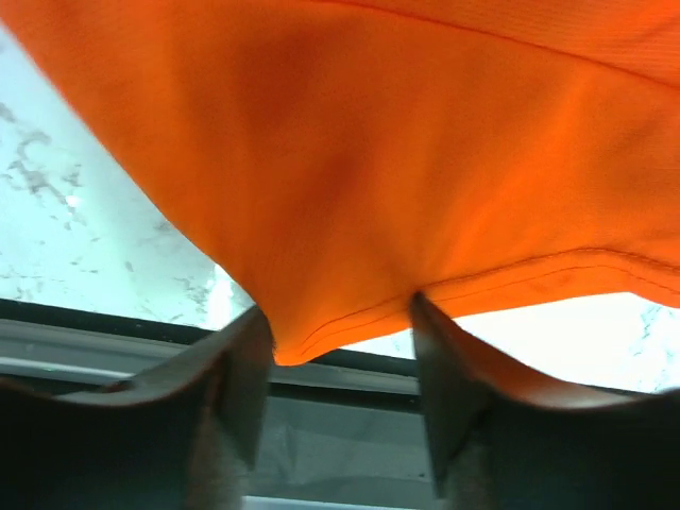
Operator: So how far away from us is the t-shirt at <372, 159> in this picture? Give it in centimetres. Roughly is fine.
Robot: 11
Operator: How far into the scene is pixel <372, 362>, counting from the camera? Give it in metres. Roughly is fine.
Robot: 0.18
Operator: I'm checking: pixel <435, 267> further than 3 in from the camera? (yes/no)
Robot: yes
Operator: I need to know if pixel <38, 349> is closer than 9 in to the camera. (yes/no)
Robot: yes
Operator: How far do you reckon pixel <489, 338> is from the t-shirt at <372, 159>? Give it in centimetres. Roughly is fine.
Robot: 9
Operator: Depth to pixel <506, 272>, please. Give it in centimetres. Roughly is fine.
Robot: 14
